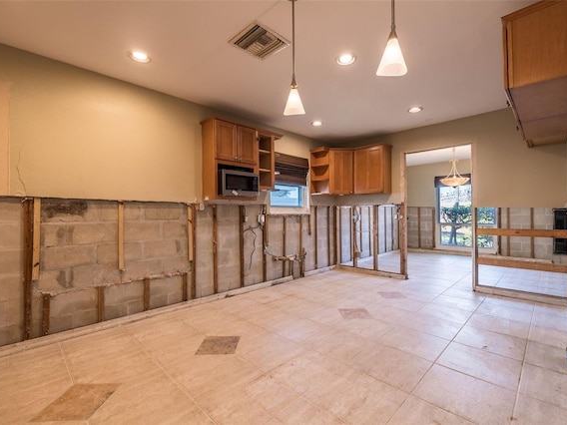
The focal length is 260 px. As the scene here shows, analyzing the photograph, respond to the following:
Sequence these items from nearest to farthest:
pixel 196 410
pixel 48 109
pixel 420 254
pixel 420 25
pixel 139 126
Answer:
1. pixel 196 410
2. pixel 420 25
3. pixel 48 109
4. pixel 139 126
5. pixel 420 254

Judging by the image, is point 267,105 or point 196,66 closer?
point 196,66

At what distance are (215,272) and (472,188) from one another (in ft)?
13.2

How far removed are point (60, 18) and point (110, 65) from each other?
618mm

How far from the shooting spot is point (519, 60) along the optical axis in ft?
5.90

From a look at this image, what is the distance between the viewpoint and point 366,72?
2726 mm

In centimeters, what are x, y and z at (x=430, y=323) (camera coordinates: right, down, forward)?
(156, 118, 274)

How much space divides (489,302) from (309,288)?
2.39 meters

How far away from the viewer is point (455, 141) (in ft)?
13.4

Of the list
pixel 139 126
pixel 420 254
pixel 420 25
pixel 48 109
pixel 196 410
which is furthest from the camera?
pixel 420 254

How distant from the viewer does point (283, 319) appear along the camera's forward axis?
2932 mm

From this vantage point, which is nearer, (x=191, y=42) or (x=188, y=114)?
(x=191, y=42)

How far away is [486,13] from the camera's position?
1900mm

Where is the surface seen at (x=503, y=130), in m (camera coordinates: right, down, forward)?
(3.13, -1.17, 3.66)

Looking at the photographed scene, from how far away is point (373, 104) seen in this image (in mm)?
3559

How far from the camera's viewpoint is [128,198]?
2993 millimetres

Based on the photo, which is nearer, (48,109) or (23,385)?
(23,385)

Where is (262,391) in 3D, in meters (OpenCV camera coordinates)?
(-0.14, 1.19, 1.75)

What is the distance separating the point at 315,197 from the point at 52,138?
3.98 m

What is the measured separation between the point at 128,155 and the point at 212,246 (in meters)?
1.53

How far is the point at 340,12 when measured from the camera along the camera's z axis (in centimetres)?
191

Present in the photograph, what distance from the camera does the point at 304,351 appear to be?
7.34ft

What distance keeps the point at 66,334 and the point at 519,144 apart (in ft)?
19.0
